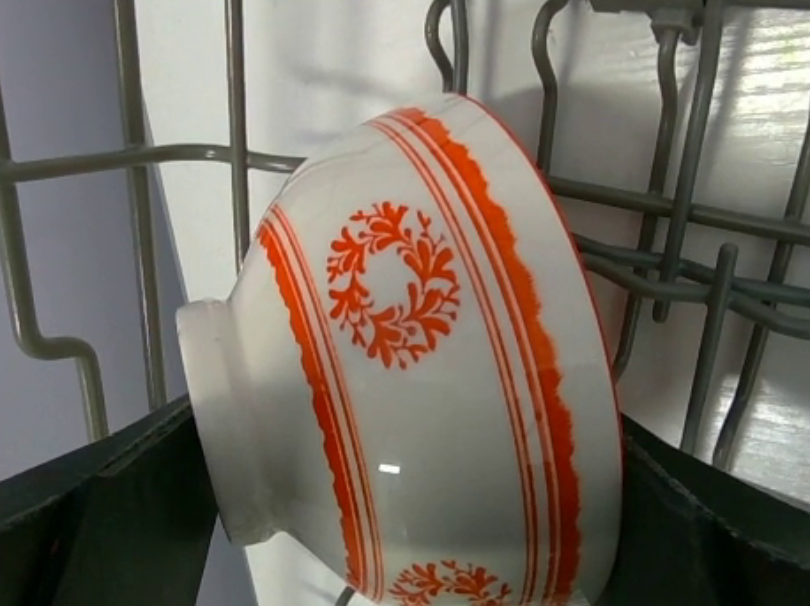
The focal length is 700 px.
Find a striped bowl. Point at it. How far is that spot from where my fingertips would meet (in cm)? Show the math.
Where the fingertips would meet: at (399, 403), depth ≈ 14.9 cm
Striped bowl: at (400, 378), depth ≈ 9.6 cm
Forward = object depth − fingertip depth = 9.6 − 14.9 = -5.3 cm
Right of the fingertips ≈ 0.2 cm
Down from the fingertips ≈ -1.0 cm
Straight-line distance = √(forward² + right² + down²) = √((-5.3)² + 0.2² + (-1.0)²) = 5.4 cm
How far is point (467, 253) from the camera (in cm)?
9.5
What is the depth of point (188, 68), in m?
0.240
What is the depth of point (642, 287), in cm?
16.1
